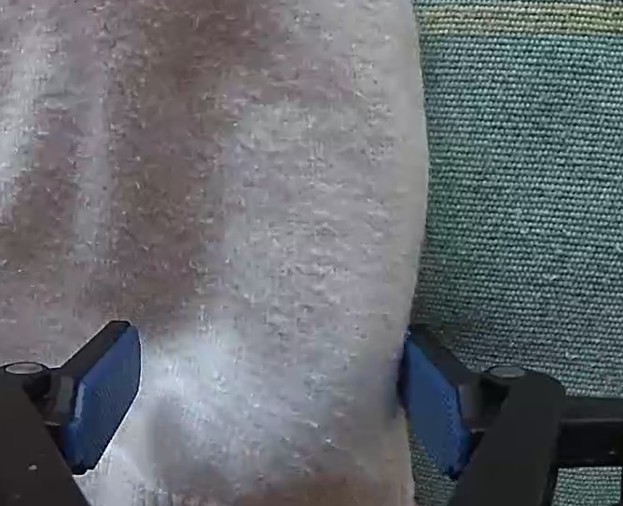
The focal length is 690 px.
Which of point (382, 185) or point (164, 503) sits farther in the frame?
point (164, 503)

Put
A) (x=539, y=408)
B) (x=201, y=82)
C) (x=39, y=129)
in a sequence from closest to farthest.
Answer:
(x=539, y=408) < (x=201, y=82) < (x=39, y=129)

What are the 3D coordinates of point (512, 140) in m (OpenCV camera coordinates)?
(0.046, -0.025, 0.152)

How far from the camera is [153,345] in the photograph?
0.149 metres

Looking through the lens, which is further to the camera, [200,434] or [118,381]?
[200,434]

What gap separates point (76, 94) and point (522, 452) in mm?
124

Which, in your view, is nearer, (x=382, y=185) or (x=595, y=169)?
(x=382, y=185)

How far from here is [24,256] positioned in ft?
0.548

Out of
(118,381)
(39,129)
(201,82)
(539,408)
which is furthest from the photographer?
(39,129)

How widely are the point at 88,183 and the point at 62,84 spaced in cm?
2.5

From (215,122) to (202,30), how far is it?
1.9cm

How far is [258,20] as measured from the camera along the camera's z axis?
0.412 ft

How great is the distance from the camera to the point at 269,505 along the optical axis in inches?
5.25

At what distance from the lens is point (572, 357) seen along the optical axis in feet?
0.505

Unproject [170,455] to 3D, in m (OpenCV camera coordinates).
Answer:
(-0.029, 0.043, 0.142)

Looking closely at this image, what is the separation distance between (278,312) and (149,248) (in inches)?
1.41

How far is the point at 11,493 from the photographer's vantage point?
65 millimetres

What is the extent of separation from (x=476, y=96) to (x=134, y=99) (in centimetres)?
7.6

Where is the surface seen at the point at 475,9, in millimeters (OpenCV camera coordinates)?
(38, -55, 150)

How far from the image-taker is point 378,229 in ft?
0.402

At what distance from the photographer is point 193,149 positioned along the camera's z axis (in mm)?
138

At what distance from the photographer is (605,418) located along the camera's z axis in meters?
0.086

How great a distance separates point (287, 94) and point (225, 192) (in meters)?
0.023
